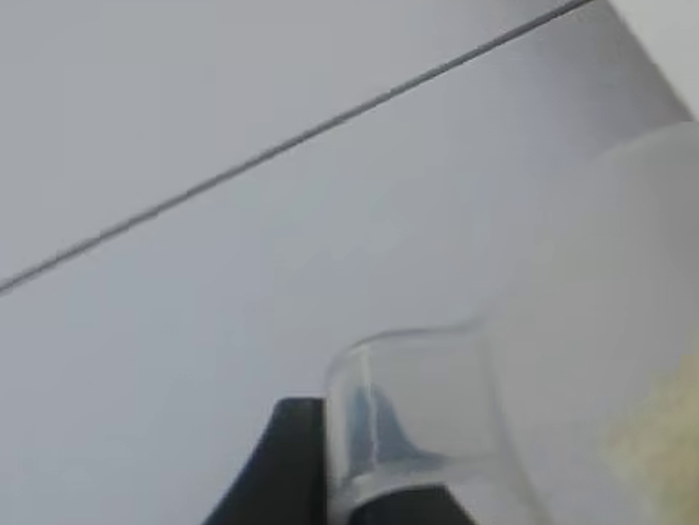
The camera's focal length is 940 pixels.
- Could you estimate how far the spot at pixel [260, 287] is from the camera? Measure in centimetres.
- 53cm
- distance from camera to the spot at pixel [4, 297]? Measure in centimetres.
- 53cm
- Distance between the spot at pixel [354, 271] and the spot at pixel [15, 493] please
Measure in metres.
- 0.22m
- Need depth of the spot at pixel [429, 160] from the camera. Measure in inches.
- 22in
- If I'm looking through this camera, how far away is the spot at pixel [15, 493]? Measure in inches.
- 20in
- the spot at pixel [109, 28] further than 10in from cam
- yes
